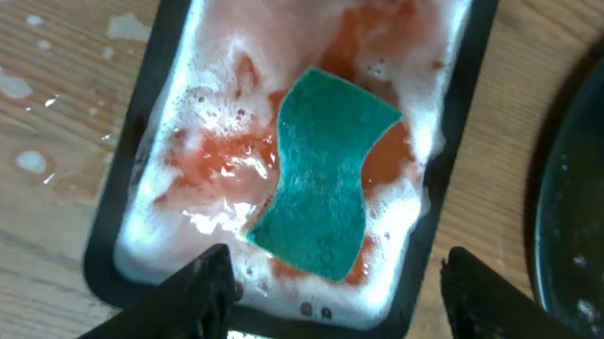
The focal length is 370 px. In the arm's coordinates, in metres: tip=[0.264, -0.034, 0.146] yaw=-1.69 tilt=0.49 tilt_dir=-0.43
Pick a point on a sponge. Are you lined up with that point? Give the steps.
Sponge: pixel (318, 184)
Spot straight below the gripper: (302, 192)
Offset right in the picture ≈ 0.009 m
Offset up in the picture ≈ 0.004 m
Picture right, in the arm's axes = (cos(yaw), sin(yaw)) = (cos(-1.69), sin(-1.69)) = (-0.119, -0.993)
Picture up, in the arm's axes = (-sin(yaw), cos(yaw)) = (0.993, -0.119)
Move = offset right × picture right + offset up × picture up = 0.009 × (-0.119, -0.993) + 0.004 × (0.993, -0.119) = (0.003, -0.009) m
New position = tip + move = (0.264, -0.034) + (0.003, -0.009) = (0.267, -0.043) m
Length of the move = √(0.003² + (-0.009)²) = 0.009 m
Lined up (within 0.02 m)? 0.009 < 0.02, so yes
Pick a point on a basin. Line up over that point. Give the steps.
Basin: pixel (153, 99)
Spot straight below the gripper: (302, 192)
Offset right in the picture ≈ -0.089 m
Offset up in the picture ≈ 0.053 m
Picture right, in the arm's axes = (cos(yaw), sin(yaw)) = (cos(-1.69), sin(-1.69)) = (-0.119, -0.993)
Picture up, in the arm's axes = (-sin(yaw), cos(yaw)) = (0.993, -0.119)
Move = offset right × picture right + offset up × picture up = -0.089 × (-0.119, -0.993) + 0.053 × (0.993, -0.119) = (0.063, 0.082) m
New position = tip + move = (0.264, -0.034) + (0.063, 0.082) = (0.327, 0.048) m
Length of the move = √(0.063² + 0.082²) = 0.103 m
Lined up already (within 0.02 m)? 0.103 ≥ 0.02, so no
